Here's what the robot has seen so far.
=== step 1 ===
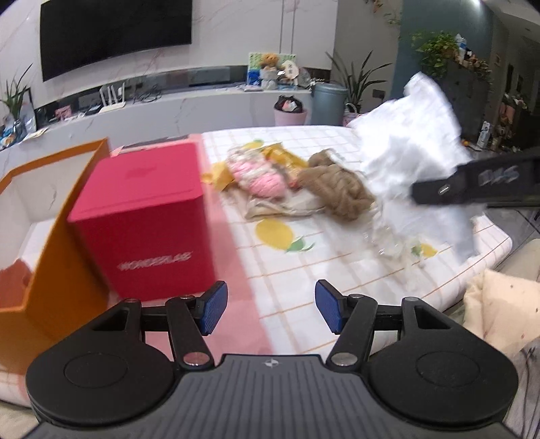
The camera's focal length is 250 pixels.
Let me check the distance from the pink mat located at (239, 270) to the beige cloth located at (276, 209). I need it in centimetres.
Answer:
10.5
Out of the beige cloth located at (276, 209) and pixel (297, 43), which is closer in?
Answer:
beige cloth located at (276, 209)
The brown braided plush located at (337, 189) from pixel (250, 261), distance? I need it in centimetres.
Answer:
14.3
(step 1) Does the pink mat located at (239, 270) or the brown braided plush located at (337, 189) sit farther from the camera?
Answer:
brown braided plush
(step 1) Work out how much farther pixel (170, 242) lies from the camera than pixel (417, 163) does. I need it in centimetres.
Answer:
4.1
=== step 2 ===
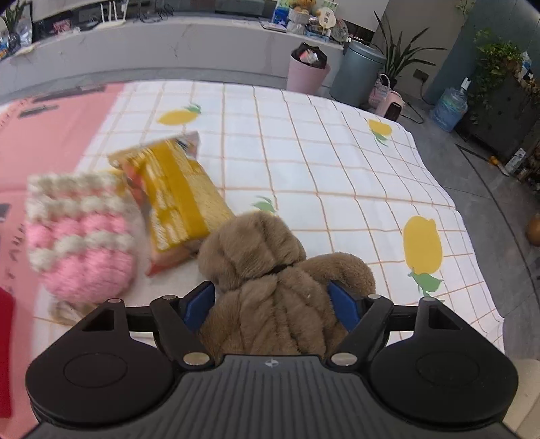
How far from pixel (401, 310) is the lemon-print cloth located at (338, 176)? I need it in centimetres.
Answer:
21.5
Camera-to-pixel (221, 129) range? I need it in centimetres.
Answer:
28.3
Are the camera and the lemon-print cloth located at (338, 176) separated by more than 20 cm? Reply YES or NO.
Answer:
YES
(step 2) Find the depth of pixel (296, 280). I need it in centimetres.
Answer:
12.5
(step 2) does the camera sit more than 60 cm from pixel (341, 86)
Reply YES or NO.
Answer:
YES
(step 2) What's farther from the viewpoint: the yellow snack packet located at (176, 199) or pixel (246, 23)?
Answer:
pixel (246, 23)
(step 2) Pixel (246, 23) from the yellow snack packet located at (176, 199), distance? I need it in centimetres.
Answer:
149.6
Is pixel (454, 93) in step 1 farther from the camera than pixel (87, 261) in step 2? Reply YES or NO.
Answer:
YES
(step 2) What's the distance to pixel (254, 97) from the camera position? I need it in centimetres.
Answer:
34.2
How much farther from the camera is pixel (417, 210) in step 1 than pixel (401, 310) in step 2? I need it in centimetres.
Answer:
6.8
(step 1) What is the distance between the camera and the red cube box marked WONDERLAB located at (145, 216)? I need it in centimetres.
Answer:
16.8
